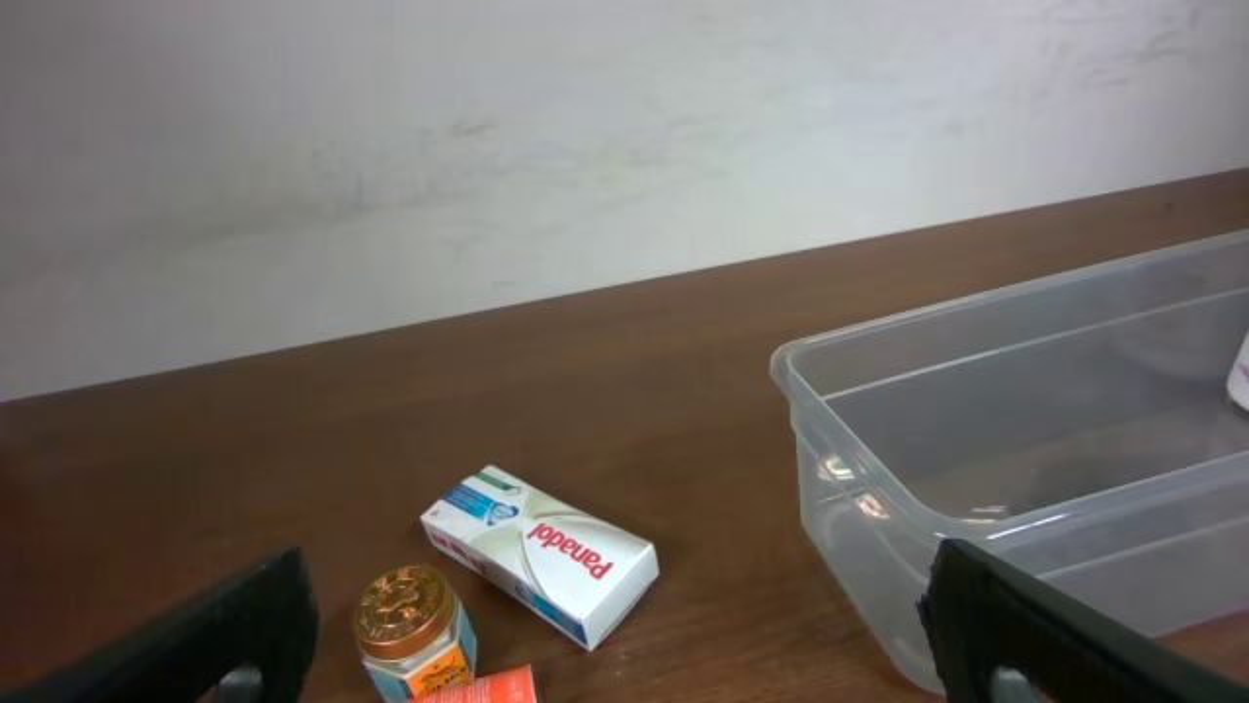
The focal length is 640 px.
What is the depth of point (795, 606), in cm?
28.8
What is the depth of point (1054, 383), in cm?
34.2
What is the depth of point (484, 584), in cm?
32.2
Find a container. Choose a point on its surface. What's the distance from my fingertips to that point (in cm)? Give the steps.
Where the fingertips would meet: at (620, 578), depth ≈ 9.5 cm
Container: at (414, 627), depth ≈ 24.0 cm
Ahead = object depth - fingertip depth = 24.0 - 9.5 = 14.5 cm
Right of the fingertips ≈ -8.0 cm
Down from the fingertips ≈ 7.1 cm
Total distance = sqrt(ahead^2 + right^2 + down^2) = sqrt(14.5^2 + (-8.0)^2 + 7.1^2) = 18.0 cm
